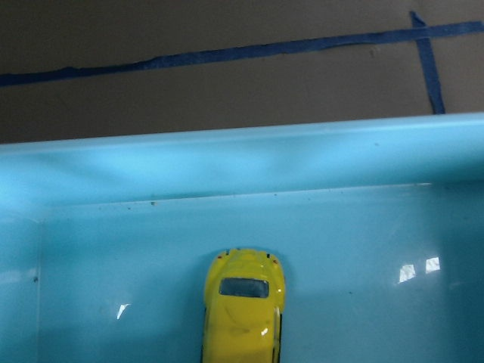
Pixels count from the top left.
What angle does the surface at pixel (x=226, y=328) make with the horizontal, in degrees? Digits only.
15
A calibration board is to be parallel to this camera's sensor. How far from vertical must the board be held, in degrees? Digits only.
79
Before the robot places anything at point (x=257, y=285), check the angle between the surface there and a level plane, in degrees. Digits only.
21
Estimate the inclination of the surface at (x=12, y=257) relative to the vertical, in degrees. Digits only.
7
